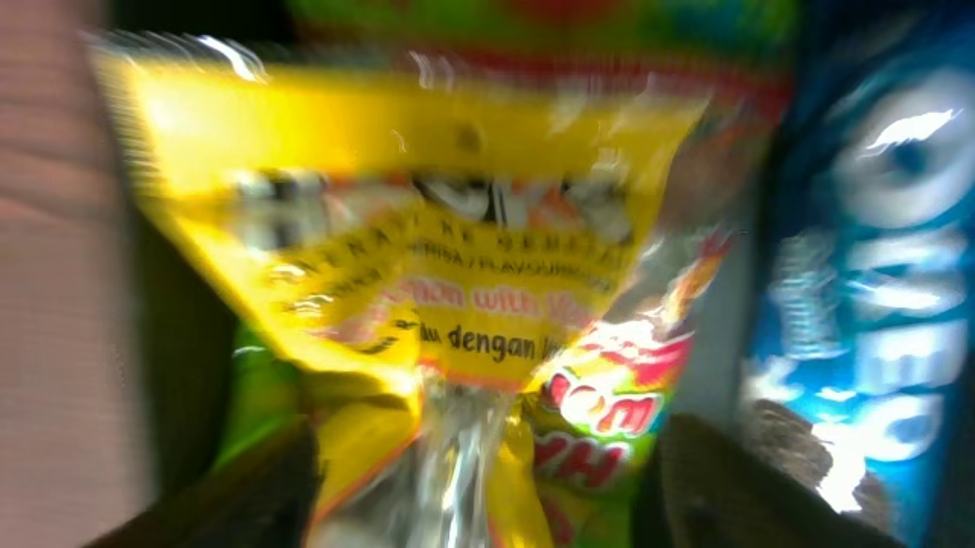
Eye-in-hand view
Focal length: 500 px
Question: Tell me how much farther the gripper must advance to line up with the Oreo pack at pixel [864, 318]. Measure in m. A rough figure will do. Answer in JSON.
Answer: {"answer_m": 0.03}

Question: Identify whether the Oreo pack at pixel [864, 318] is left or right of the gripper in the image. Answer in JSON.
Answer: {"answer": "right"}

